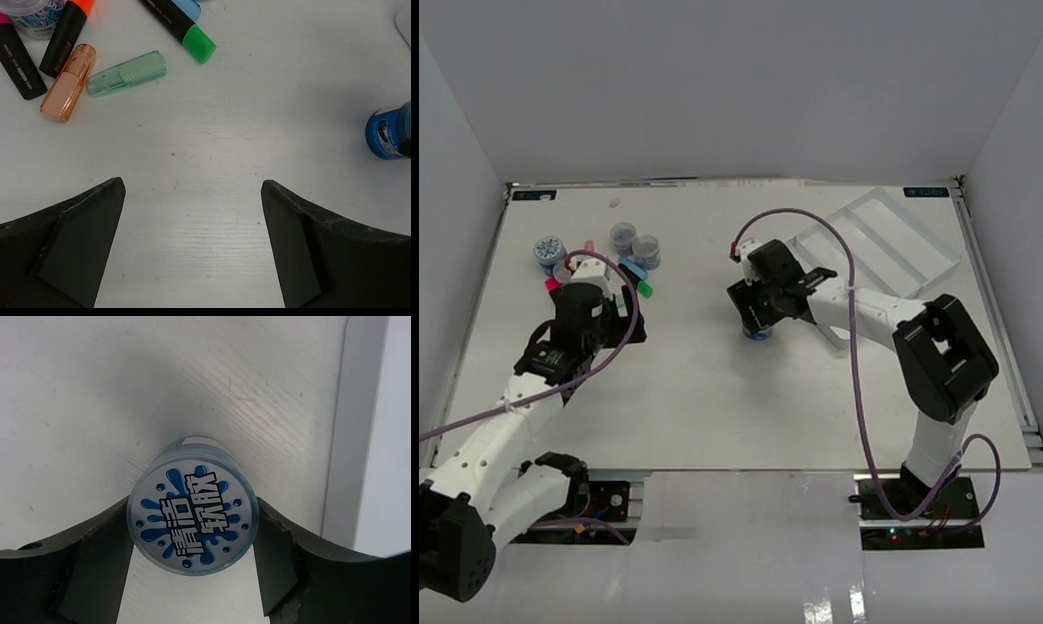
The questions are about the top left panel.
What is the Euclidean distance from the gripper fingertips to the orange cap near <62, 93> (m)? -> 0.181
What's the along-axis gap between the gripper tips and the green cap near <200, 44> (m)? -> 0.177
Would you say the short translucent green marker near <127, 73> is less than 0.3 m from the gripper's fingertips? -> Yes.
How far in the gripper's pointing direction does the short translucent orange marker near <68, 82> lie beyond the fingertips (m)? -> 0.132
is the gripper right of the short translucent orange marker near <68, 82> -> Yes.
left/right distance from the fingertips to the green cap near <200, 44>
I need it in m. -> right by 0.004
